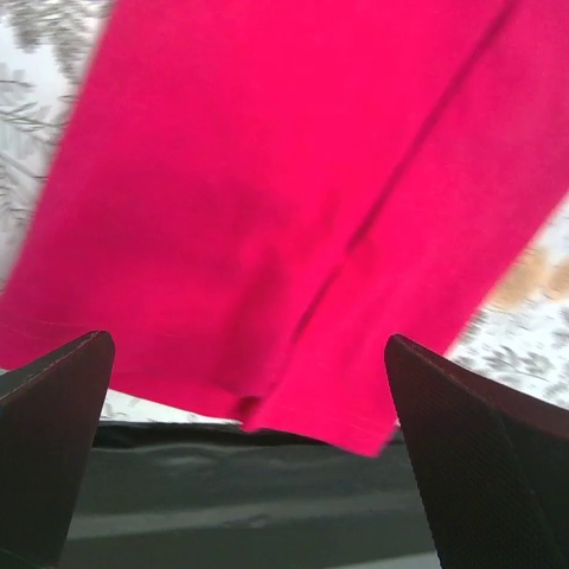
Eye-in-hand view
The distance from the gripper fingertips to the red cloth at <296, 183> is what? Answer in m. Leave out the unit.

0.074

